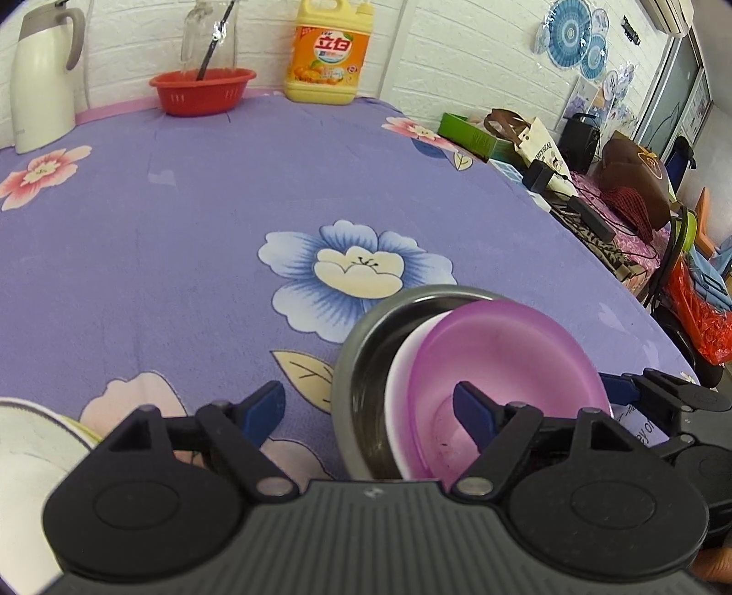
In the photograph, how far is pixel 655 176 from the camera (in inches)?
36.19

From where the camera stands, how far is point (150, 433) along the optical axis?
7.2 cm

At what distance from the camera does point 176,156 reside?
1.012ft

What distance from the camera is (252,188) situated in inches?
11.32

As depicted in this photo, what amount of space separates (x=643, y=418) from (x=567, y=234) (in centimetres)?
26.8

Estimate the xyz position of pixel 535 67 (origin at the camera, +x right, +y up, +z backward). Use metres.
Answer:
(0.522, 0.782, -0.837)

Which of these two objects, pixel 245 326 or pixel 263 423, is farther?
pixel 245 326

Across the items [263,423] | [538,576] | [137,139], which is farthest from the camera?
[137,139]

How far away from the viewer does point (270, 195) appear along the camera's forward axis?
0.287m

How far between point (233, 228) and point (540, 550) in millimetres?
263

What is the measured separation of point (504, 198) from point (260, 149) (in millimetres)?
313

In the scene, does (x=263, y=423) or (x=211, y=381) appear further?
(x=211, y=381)

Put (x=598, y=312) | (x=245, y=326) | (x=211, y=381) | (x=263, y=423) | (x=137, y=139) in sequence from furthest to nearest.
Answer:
(x=137, y=139)
(x=598, y=312)
(x=245, y=326)
(x=211, y=381)
(x=263, y=423)

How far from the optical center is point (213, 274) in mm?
205

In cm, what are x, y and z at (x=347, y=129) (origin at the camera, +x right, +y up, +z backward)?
(-4.6, 26.2, -46.3)

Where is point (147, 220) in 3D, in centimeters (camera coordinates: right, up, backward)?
(-18.6, 6.8, -22.5)

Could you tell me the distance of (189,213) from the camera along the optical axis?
24.2 centimetres

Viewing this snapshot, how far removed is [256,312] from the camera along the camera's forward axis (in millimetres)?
193

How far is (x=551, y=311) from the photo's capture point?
26.5cm

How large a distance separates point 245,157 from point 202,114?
0.197 m

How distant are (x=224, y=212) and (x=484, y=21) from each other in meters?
0.896

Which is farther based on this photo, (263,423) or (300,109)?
(300,109)

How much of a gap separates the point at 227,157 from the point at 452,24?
719mm
